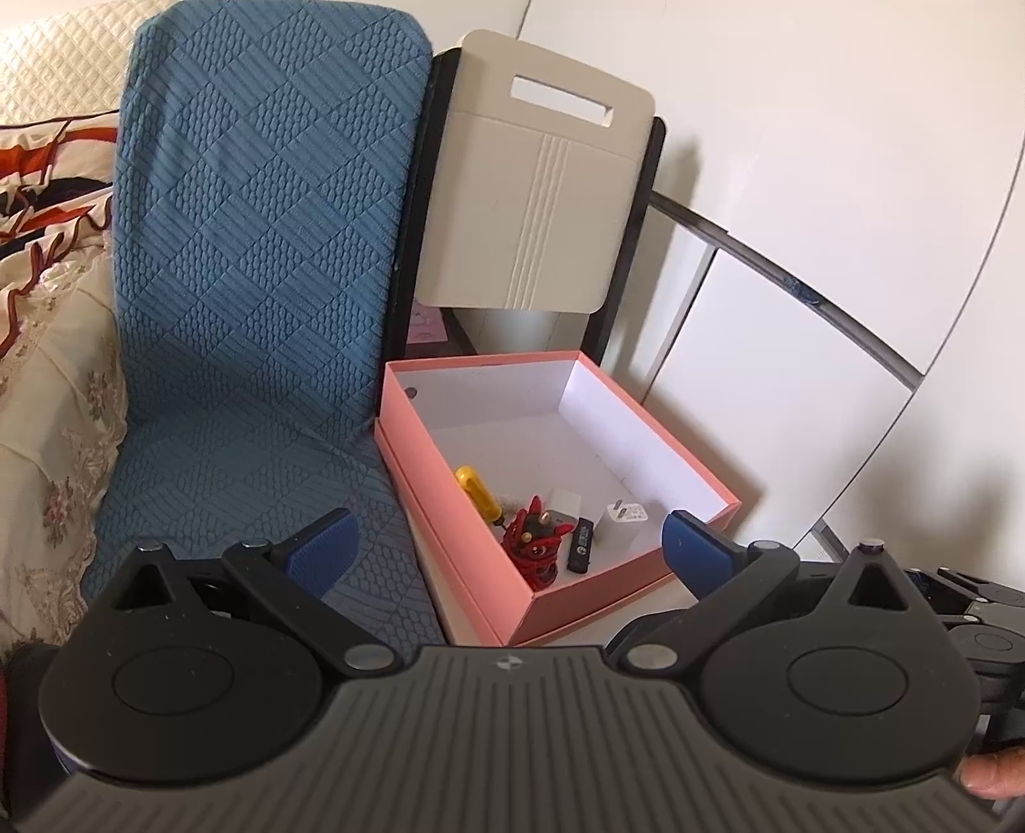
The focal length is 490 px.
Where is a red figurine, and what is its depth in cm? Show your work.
Pixel: (532, 539)
Endpoints: (510, 522), (555, 559)
Span in pixels = sqrt((555 - 510)^2 + (559 - 522)^2) = 58 px
Physical span ≈ 5.9 cm
Distance = focal length * physical span / span in pixels = 490 * 5.9 / 58 = 49.8 cm
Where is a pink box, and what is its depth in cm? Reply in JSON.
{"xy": [535, 420], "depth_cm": 75.5}
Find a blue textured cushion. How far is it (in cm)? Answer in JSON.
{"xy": [268, 122], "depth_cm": 40.8}
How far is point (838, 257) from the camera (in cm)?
50.4
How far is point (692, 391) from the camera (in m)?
0.745
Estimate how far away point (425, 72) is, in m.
0.439
